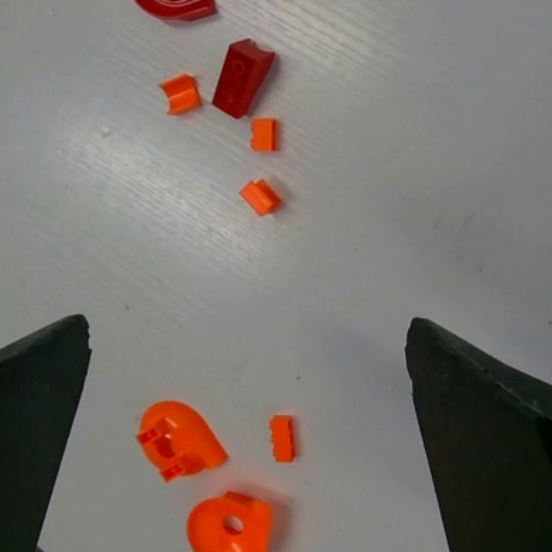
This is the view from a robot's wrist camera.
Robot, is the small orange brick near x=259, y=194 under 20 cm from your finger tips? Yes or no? Yes.
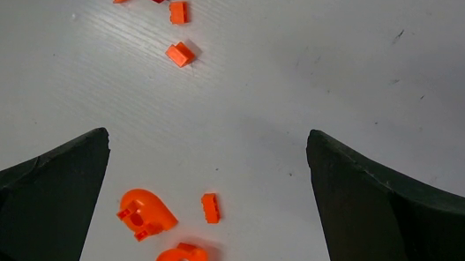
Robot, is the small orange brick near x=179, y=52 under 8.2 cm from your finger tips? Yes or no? No.
